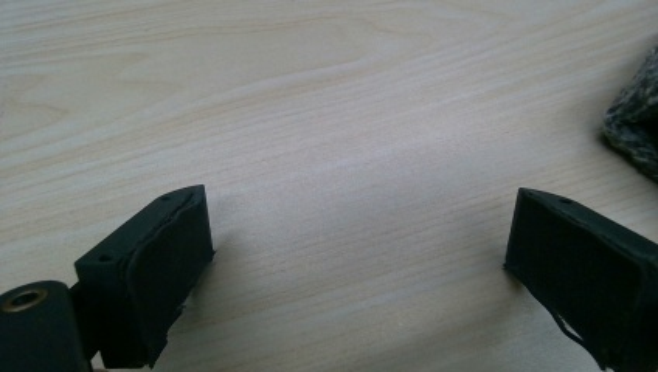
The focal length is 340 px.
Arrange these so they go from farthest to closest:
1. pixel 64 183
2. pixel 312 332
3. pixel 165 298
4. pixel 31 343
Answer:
pixel 64 183
pixel 312 332
pixel 165 298
pixel 31 343

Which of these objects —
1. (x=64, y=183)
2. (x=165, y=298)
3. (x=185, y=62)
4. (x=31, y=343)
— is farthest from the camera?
(x=185, y=62)

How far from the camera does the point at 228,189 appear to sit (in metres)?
0.110

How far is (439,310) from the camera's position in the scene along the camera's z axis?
0.305ft

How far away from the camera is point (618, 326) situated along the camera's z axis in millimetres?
60

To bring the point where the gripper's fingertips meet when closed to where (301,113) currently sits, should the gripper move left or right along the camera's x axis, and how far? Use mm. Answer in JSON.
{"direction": "left", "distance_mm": 20}

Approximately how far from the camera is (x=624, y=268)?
0.192 ft

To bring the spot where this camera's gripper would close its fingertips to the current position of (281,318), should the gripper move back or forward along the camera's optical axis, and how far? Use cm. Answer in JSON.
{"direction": "back", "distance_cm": 2.1}

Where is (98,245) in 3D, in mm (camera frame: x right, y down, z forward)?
(-43, 11, 62)

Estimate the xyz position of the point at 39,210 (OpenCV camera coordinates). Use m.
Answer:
(-0.093, 0.008, 0.107)

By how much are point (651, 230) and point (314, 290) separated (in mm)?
105

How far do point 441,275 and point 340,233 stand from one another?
3.2cm

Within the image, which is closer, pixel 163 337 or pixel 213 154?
pixel 163 337

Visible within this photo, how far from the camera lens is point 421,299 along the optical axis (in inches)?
3.71

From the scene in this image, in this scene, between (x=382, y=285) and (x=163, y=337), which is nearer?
(x=163, y=337)

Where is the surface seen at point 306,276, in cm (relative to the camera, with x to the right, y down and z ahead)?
(-0.7, 2.6, 9.7)

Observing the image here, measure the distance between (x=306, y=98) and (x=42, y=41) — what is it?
11.9 cm

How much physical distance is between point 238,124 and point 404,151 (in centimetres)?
6.0

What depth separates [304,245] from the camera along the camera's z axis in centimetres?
10.2

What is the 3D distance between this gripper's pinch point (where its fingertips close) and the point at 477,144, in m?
0.048

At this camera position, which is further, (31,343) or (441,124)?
(441,124)

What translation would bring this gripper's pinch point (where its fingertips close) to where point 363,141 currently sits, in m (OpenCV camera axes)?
(0.003, -0.023, 0.005)

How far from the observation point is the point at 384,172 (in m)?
0.113

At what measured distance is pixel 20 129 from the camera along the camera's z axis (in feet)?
0.399

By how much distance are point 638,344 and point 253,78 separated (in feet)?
0.431

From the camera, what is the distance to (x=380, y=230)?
104mm

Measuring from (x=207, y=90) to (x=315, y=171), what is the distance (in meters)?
0.056
